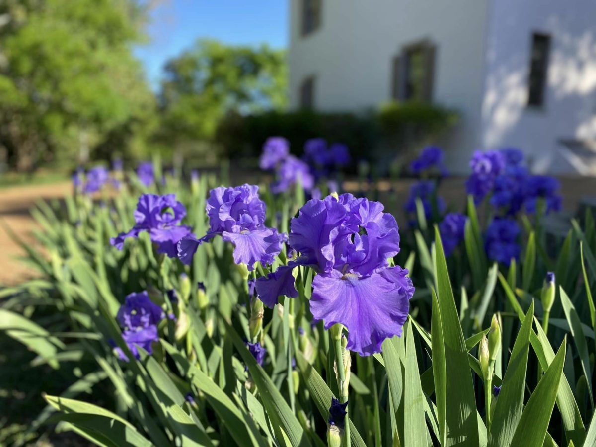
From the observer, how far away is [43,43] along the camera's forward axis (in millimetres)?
10672

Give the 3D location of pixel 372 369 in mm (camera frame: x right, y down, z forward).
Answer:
(185, 364, 1183)

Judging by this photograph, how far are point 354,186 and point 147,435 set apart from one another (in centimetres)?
546

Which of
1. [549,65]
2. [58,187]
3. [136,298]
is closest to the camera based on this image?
[136,298]

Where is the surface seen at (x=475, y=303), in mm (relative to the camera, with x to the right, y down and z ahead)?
(533, 241, 1421)

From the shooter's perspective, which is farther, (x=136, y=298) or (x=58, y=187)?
(x=58, y=187)

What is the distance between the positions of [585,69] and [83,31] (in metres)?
11.5

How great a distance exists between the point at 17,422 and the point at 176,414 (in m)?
1.30

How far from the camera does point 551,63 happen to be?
8.16 metres

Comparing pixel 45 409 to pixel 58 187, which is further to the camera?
pixel 58 187

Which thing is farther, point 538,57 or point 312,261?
point 538,57

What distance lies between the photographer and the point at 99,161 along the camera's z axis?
21.6 metres

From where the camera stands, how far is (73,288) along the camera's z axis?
1819 millimetres

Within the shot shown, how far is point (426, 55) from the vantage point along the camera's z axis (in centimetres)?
871

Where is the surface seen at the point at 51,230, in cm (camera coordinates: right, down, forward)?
(-143, 4, 274)

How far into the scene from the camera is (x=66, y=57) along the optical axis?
10992mm

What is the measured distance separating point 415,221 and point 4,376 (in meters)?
2.06

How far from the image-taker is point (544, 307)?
3.64ft

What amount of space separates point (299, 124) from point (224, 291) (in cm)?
840

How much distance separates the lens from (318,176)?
132 inches

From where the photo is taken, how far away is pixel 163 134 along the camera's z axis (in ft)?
91.7

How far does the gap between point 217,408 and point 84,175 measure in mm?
2639

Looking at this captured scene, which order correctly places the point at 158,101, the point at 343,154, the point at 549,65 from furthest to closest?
the point at 158,101
the point at 549,65
the point at 343,154
